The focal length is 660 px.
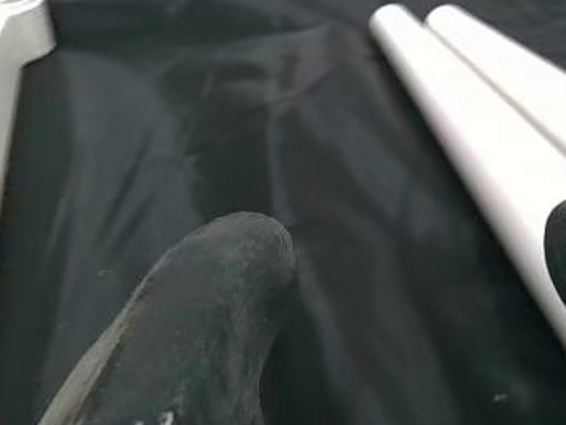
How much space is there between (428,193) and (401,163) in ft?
0.083

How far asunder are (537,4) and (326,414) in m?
0.390

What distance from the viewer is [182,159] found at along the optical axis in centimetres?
26.8

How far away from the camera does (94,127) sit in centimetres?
30.3

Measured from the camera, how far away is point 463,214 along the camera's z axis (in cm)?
21.8

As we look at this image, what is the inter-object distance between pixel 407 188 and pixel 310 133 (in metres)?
0.060

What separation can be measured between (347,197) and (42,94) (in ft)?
0.634

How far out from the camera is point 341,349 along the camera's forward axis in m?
0.168

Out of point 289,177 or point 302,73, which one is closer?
point 289,177

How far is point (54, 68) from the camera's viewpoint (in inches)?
15.15

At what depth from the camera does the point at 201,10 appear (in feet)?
1.469

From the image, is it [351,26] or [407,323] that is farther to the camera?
[351,26]

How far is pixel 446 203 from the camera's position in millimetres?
225

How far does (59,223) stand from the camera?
237mm

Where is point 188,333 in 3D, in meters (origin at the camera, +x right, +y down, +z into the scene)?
(-0.009, 0.012, 0.068)

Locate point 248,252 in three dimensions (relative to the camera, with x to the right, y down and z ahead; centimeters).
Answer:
(-0.4, 0.5, 8.5)

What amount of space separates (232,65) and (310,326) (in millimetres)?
215

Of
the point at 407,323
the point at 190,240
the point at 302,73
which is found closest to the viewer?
the point at 190,240

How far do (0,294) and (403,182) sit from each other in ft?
0.443

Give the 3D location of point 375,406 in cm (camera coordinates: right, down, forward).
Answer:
(2.1, 4.4, 15.2)

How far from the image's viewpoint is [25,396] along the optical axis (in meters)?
0.174

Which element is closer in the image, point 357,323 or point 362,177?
point 357,323

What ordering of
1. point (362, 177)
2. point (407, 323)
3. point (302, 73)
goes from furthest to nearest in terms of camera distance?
point (302, 73) → point (362, 177) → point (407, 323)
